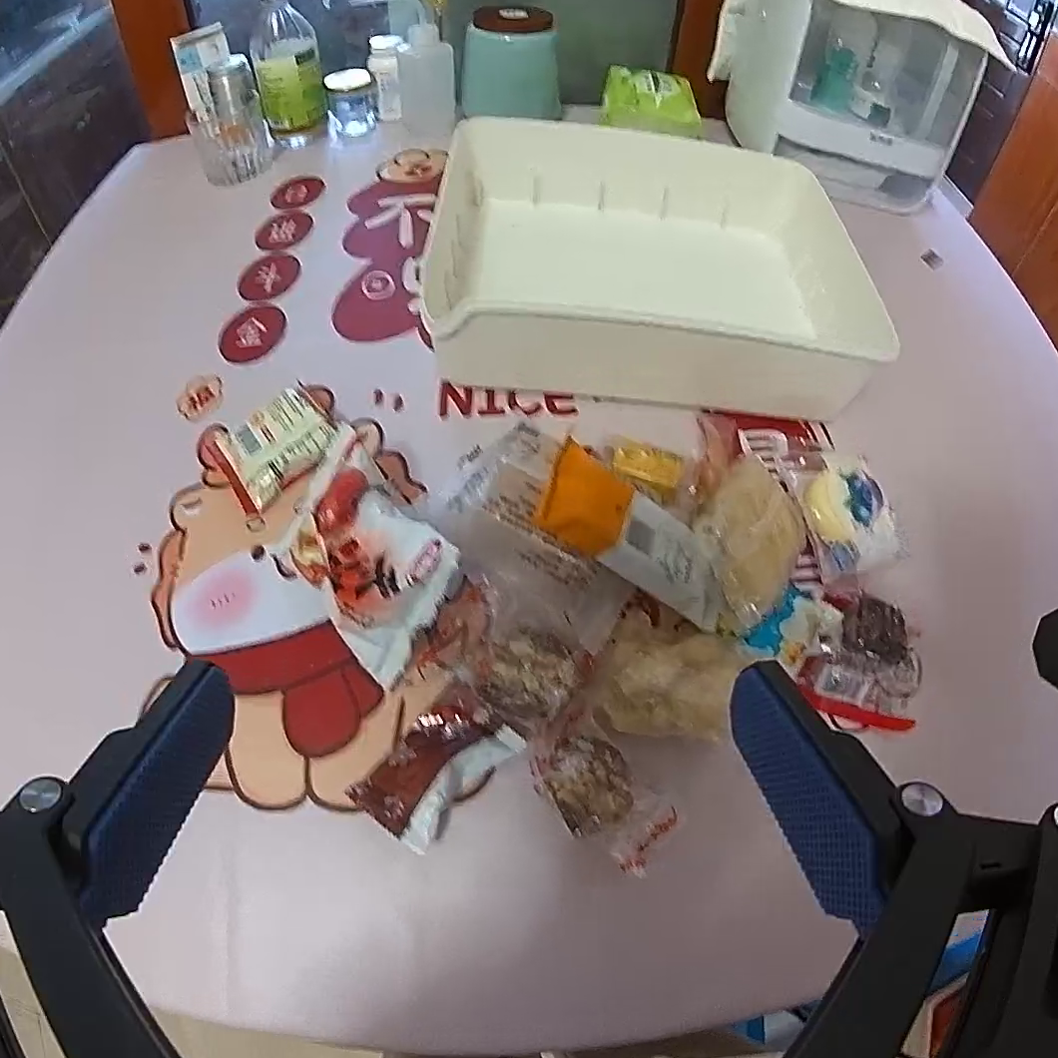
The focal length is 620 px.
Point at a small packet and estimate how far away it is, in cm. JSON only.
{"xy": [281, 442], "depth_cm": 37.3}
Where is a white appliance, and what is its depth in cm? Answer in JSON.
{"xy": [853, 59], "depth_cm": 41.5}
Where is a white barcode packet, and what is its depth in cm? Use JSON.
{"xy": [659, 555], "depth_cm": 29.2}
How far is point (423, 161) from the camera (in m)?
0.568
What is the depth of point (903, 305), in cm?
47.1
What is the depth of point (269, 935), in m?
0.245
